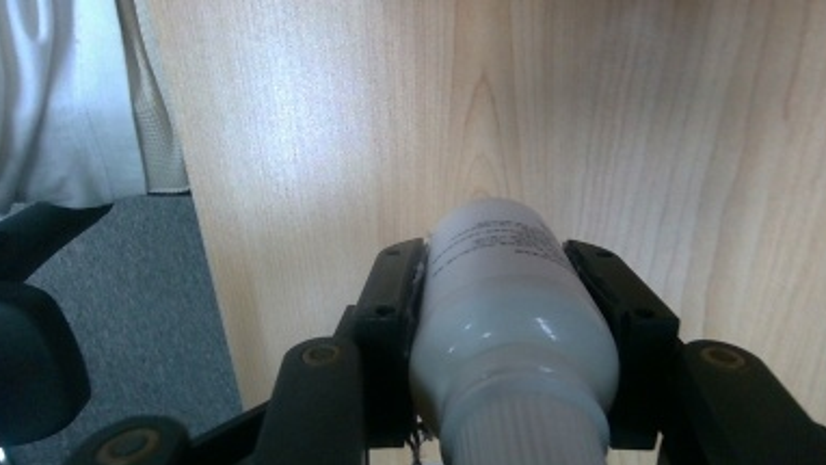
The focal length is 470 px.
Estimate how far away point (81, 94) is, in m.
0.21
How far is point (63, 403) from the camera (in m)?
0.23
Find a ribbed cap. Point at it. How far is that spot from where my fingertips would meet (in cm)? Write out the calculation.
Where the fingertips would meet: pixel (484, 286), depth: about 11.2 cm
Ribbed cap: pixel (526, 446), depth: about 5.6 cm
Ahead = object depth - fingertip depth = 5.6 - 11.2 = -5.6 cm
Right of the fingertips: about 0.1 cm
Down from the fingertips: about 1.6 cm
Straight-line distance = sqrt(ahead^2 + right^2 + down^2) = sqrt((-5.6)^2 + 0.1^2 + 1.6^2) = 5.8 cm
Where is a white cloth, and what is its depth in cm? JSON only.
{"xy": [63, 139], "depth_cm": 23.1}
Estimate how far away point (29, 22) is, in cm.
19.1
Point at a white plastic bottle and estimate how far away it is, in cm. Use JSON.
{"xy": [513, 362], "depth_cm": 6.4}
